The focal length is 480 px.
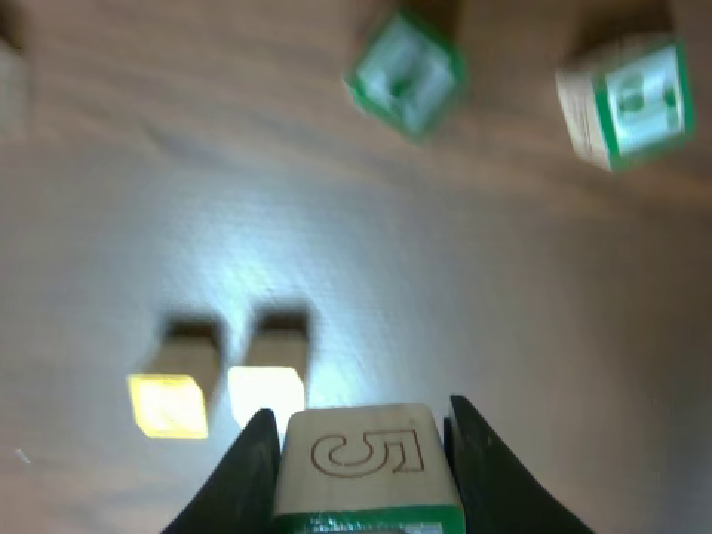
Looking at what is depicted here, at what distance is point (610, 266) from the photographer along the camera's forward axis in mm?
220

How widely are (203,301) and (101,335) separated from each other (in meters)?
0.06

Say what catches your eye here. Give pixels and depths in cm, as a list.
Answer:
- green-edged cube (361, 460): 7.8 cm

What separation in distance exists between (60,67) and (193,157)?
0.195 feet

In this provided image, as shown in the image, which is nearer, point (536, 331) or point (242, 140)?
point (242, 140)

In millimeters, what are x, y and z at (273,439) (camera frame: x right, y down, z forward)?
(-14, 30, 83)

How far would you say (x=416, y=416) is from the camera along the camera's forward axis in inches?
3.40

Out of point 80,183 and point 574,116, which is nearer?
point 574,116

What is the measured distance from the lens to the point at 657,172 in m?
0.20

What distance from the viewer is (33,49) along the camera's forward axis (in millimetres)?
180

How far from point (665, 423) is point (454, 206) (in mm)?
172

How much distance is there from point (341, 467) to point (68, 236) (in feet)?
0.62

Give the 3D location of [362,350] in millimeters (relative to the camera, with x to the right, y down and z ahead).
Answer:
(3, 41, 237)

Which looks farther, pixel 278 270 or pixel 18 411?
pixel 18 411

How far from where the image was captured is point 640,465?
269 mm

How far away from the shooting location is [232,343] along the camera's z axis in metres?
0.23

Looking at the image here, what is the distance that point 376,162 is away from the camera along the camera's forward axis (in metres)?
0.20

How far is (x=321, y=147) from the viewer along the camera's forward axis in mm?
197
